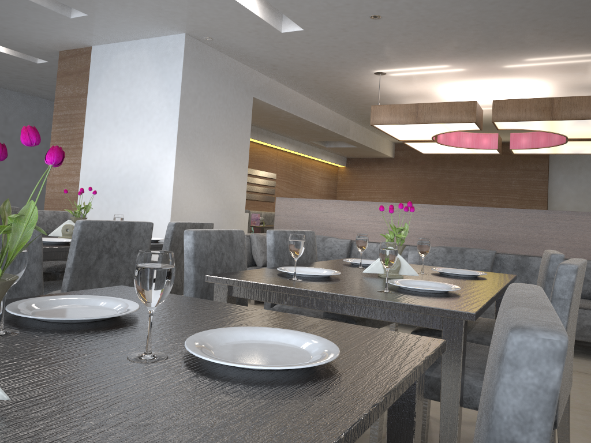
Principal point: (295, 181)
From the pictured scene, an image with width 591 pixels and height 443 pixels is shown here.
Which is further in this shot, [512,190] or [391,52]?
[512,190]

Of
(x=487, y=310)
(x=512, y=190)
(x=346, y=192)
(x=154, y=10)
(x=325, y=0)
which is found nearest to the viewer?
(x=487, y=310)

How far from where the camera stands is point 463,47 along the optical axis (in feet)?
15.7

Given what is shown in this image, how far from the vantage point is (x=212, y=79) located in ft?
17.4

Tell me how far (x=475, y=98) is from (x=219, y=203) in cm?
366

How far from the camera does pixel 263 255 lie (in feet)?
15.2

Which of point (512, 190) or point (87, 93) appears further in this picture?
point (512, 190)

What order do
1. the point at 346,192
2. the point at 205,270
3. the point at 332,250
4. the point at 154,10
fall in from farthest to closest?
the point at 346,192 > the point at 332,250 > the point at 154,10 > the point at 205,270

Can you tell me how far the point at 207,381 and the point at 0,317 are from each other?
0.36 meters

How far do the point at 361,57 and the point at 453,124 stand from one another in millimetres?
1239

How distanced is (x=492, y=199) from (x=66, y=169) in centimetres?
775

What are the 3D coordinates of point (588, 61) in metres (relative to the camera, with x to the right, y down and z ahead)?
(2.84, -1.17, 4.96)

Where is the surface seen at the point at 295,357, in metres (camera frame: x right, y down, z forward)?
(0.00, 0.24, 0.71)

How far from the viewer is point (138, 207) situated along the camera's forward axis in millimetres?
4975

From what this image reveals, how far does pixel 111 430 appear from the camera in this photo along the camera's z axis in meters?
0.45

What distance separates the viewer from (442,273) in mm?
2023

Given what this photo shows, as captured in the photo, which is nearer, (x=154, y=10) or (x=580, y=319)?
(x=580, y=319)

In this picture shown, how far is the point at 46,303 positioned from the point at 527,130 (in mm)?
5462

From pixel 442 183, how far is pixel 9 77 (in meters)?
7.90

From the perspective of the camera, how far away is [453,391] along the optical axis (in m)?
1.20

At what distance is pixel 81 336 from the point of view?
2.47ft

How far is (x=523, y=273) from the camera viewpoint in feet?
13.5

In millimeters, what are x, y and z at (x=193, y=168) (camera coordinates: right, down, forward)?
(-1014, -131, 5050)
